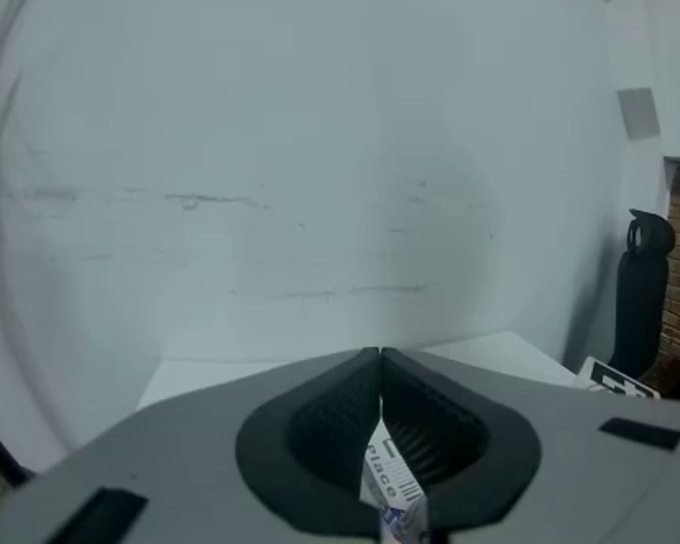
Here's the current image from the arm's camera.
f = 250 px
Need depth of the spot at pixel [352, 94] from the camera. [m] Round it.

0.33 m.

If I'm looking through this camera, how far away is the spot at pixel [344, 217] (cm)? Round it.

40 cm.

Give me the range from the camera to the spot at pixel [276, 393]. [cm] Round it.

7 cm.

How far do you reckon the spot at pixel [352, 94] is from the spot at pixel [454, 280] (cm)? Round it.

41 cm.

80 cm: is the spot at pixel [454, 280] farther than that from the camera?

No.

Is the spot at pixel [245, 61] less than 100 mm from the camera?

No.

